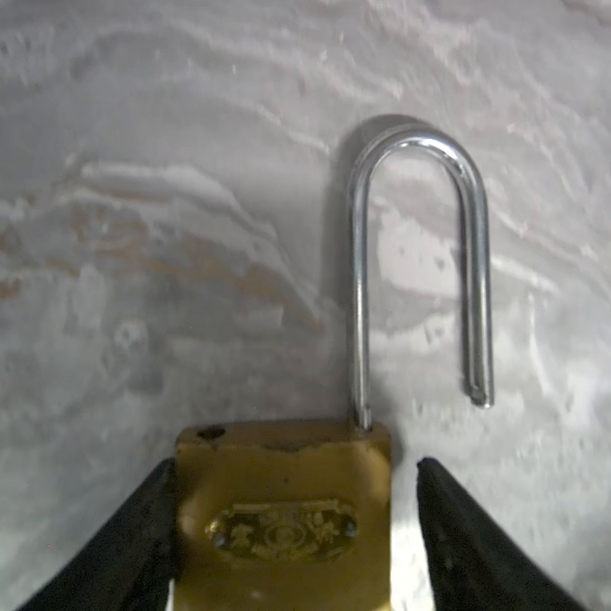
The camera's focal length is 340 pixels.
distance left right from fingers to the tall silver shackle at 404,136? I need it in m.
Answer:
0.034 metres to the right.
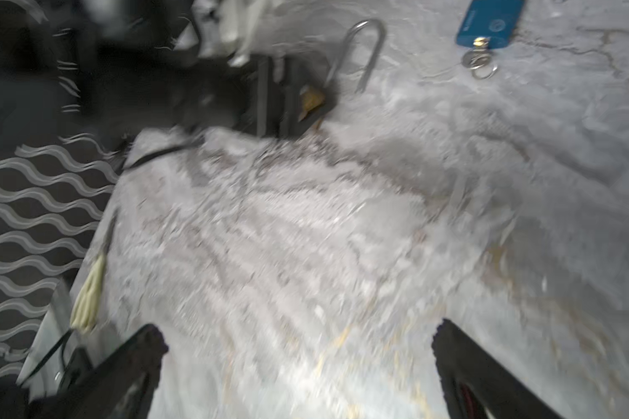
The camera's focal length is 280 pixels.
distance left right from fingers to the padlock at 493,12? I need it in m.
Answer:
0.157 metres to the right.
